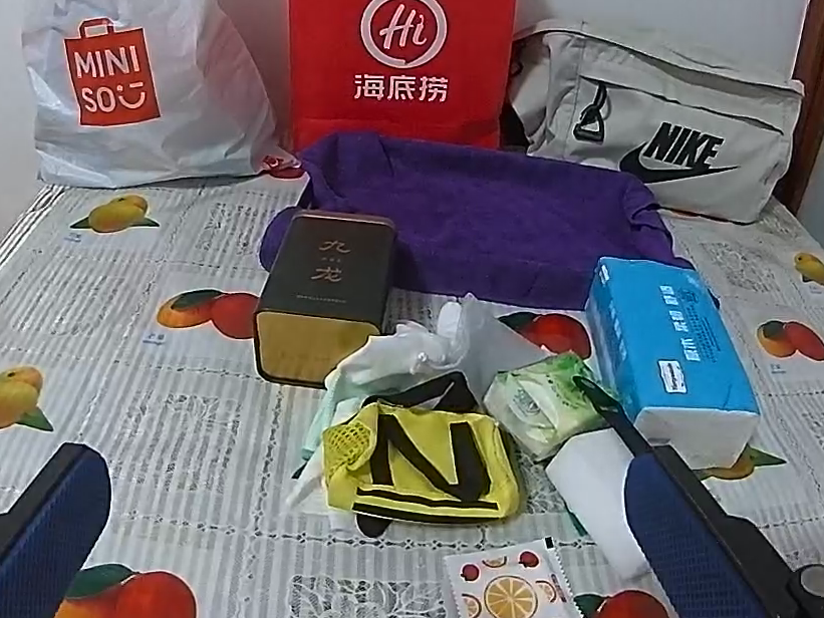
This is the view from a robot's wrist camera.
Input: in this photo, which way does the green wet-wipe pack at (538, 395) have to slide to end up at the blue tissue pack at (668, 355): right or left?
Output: right
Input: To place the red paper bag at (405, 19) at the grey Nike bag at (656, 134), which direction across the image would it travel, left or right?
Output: right
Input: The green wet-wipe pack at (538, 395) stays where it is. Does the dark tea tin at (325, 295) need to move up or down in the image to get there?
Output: down
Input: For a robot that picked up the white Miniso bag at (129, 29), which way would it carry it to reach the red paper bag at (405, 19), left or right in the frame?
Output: right
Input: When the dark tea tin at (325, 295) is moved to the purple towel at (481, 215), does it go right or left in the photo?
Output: right
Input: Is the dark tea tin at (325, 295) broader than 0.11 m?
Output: no
